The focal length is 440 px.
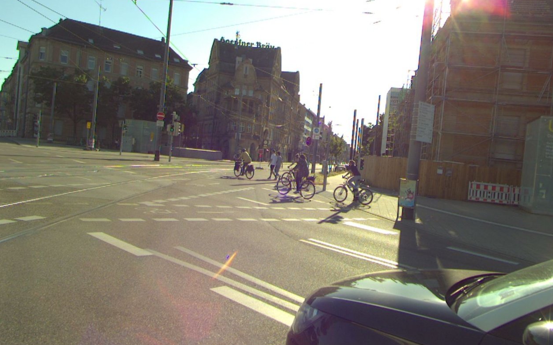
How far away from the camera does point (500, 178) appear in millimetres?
23360

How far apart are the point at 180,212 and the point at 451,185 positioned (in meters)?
18.3

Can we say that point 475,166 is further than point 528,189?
Yes

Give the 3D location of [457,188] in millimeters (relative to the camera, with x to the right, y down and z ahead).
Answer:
(10065, 830, 23904)

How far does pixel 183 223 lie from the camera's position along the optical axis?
8.81 metres

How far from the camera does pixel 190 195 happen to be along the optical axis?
45.7 feet

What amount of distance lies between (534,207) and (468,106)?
10326 mm

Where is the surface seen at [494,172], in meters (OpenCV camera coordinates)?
(11.90, 0.02, 23.43)

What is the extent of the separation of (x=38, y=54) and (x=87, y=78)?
10.6 metres

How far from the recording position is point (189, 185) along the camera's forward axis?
17181 mm

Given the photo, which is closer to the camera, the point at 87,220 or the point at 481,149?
the point at 87,220

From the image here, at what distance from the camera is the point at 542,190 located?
60.8 feet

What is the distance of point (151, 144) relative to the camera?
198 feet

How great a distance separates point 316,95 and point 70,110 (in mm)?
50900

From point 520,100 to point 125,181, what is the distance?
932 inches

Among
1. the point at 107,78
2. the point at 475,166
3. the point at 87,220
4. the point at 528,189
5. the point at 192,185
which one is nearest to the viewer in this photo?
the point at 87,220

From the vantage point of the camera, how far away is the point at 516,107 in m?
26.7

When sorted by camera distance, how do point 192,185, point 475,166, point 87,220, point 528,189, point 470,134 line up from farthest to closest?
point 470,134 → point 475,166 → point 528,189 → point 192,185 → point 87,220

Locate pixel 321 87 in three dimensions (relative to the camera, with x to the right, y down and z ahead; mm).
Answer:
(3619, -6680, 35159)

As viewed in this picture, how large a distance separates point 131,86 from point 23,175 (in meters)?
56.6

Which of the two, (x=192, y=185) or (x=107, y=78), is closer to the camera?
(x=192, y=185)

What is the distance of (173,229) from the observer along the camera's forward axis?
8036 mm

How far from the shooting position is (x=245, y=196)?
51.4ft
